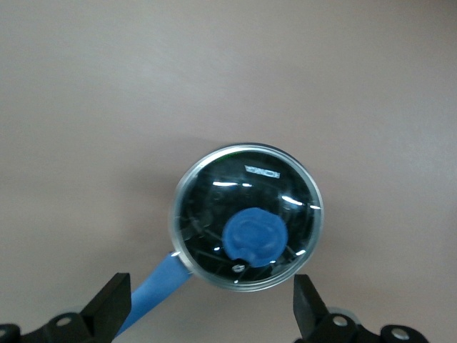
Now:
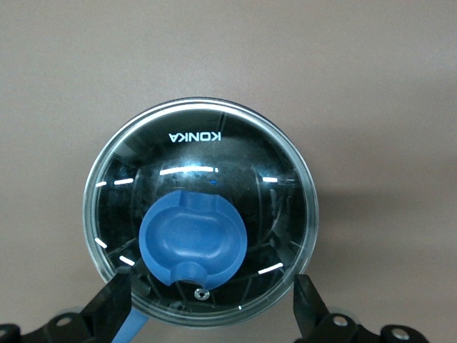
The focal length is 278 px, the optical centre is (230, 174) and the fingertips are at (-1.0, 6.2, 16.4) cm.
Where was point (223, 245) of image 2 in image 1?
[270, 243]
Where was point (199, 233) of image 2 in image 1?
[257, 233]
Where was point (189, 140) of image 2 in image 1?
[257, 173]
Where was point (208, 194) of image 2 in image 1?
[271, 213]
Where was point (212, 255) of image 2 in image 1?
[261, 247]
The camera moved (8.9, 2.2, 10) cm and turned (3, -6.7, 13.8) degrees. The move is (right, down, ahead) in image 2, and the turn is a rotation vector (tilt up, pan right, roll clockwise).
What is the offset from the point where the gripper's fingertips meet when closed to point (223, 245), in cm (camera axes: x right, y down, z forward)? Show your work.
Same point in image 1: (270, 243)
Lens distortion: small
Corrected for the turn = (270, 243) rotated by (-3, 6.7, -13.8) degrees = (322, 245)
Disparity in x = 322 - 223 = 99 px
Pixels from centre = 322 - 230 = 92 px
Depth = (focal length * move right - pixels from centre * move ahead) / disparity = (278 * 8.9 - 92 * 10) / 99 = (2474.2 - 920) / 99 = 1554.2 / 99 = 15.7 cm
Right of the camera = (x - centre x) * depth / focal length = (223 - 230) * 15.7 / 278 = -0.4 cm
Down from the camera = (y - centre y) * depth / focal length = (245 - 174) * 15.7 / 278 = 4.0 cm
Offset = (right, down, depth) - fingertips = (-0.4, 4.0, 15.7) - (-1.0, 6.2, 16.4) = (0.6, -2.2, -0.7) cm
If I closed now, would that point be between the fingertips? no
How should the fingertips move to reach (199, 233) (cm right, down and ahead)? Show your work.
Same point in image 1: (257, 233)
Lens distortion: small
Corrected for the turn = (257, 233) rotated by (-3, 6.7, -13.8) degrees = (306, 237)
Disparity in x = 306 - 199 = 107 px
Pixels from centre = 306 - 230 = 76 px
Depth = (focal length * move right - pixels from centre * move ahead) / disparity = (278 * 8.9 - 76 * 10) / 107 = (2474.2 - 760) / 107 = 1714.2 / 107 = 16.0 cm
Right of the camera = (x - centre x) * depth / focal length = (199 - 230) * 16.0 / 278 = -1.8 cm
Down from the camera = (y - centre y) * depth / focal length = (233 - 174) * 16.0 / 278 = 3.4 cm
Offset = (right, down, depth) - fingertips = (-1.8, 3.4, 16.0) - (-1.0, 6.2, 16.4) = (-0.8, -2.8, -0.4) cm
If I closed now, would that point be between the fingertips? no
